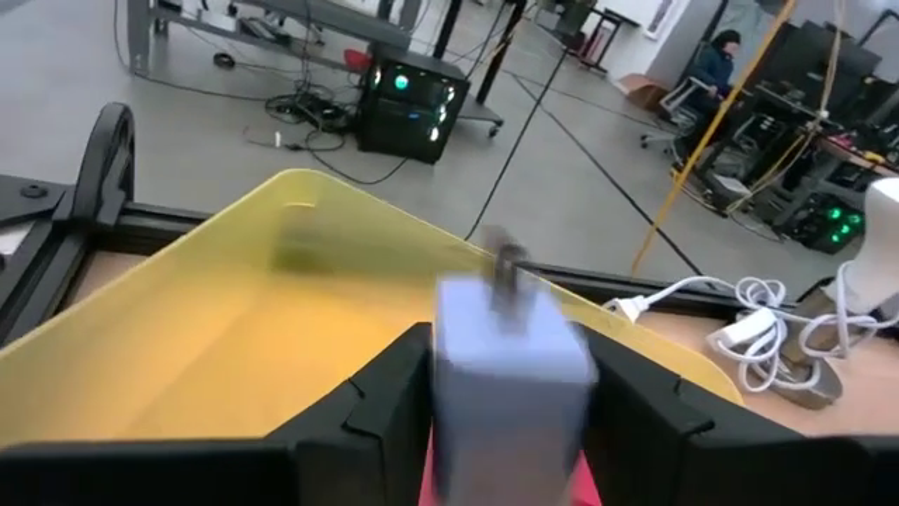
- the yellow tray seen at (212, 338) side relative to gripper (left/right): left
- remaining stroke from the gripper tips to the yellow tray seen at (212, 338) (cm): 9
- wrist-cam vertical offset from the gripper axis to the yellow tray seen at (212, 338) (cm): down 5
